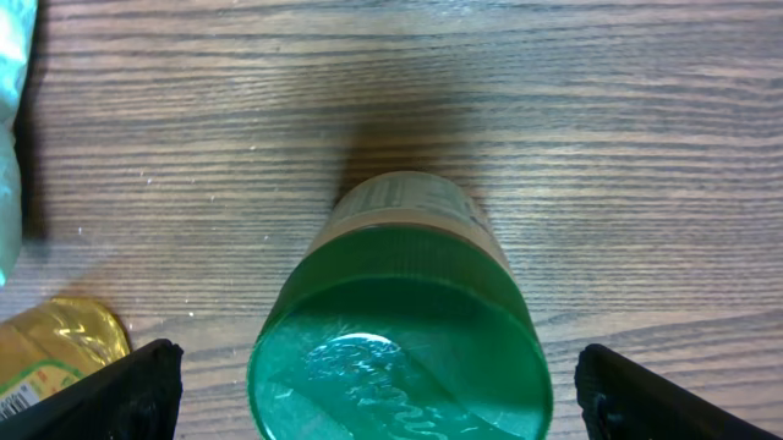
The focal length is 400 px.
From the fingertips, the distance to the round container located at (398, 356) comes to 0.03 meters.
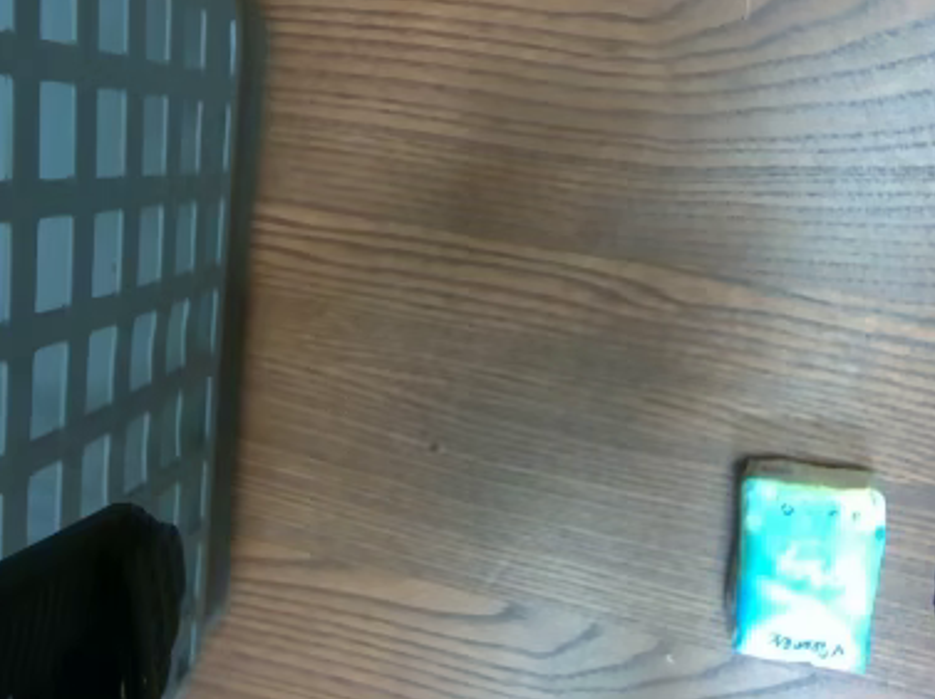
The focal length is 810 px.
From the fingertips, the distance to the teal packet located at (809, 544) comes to 0.24 meters.
